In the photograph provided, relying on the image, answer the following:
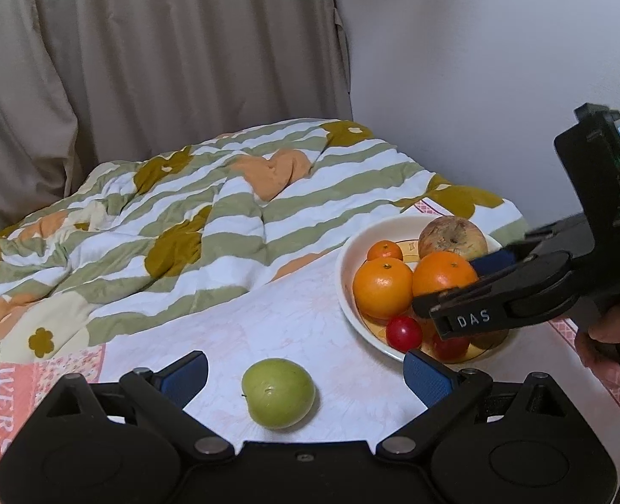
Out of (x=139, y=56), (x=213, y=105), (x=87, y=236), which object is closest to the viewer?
(x=87, y=236)

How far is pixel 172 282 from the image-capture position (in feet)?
2.014

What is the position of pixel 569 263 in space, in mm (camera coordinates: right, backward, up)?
(123, -114, -2)

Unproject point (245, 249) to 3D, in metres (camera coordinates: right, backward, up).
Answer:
(-0.127, -0.618, 0.006)

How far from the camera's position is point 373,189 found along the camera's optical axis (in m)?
0.792

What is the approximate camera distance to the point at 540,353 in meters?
0.245

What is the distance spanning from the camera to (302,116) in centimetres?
142.7

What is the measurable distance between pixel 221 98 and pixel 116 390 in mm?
1340

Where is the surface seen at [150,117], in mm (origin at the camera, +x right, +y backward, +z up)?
(-642, -1105, 566)

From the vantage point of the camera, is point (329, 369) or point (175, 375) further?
point (329, 369)

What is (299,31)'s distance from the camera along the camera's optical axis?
1.126 metres

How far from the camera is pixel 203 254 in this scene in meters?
0.598

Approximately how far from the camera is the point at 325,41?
1144mm

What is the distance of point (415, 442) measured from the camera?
5.9 centimetres

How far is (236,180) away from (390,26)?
0.764 meters

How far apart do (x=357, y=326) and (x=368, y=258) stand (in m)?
0.092

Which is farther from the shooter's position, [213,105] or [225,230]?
[213,105]

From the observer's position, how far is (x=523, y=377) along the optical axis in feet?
0.759

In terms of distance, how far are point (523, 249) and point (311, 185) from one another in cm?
67.2

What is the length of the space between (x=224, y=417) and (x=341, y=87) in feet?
4.437

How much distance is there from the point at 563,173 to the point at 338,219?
0.587 metres

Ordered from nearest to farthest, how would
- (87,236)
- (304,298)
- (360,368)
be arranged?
(360,368)
(304,298)
(87,236)

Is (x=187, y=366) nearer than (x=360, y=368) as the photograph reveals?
Yes
